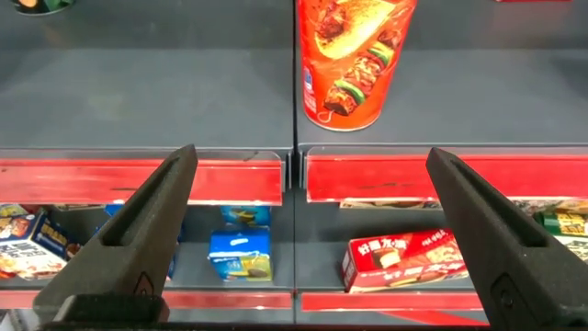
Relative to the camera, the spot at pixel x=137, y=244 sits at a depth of 7.7 cm.
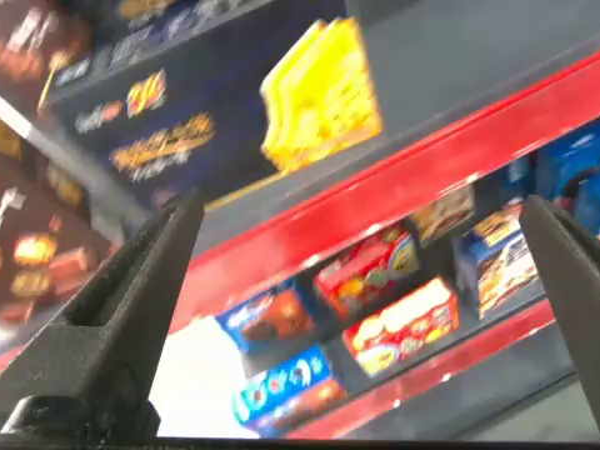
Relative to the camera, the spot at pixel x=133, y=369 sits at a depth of 8.5 cm.
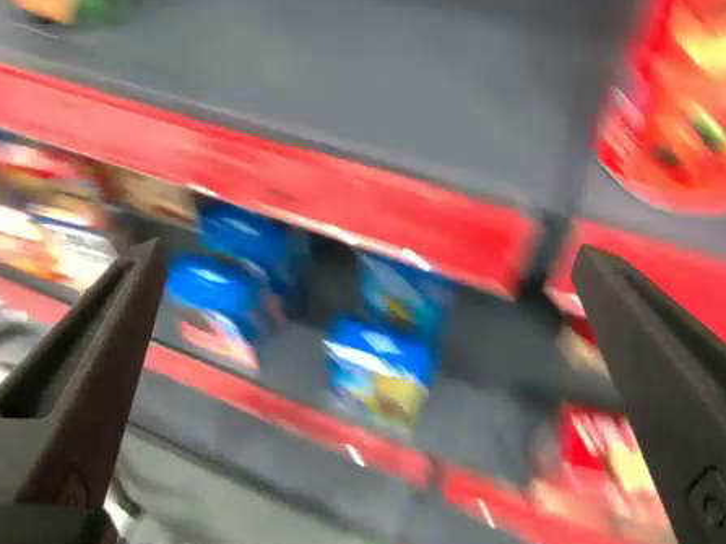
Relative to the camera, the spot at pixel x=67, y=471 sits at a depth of 7.5 cm.
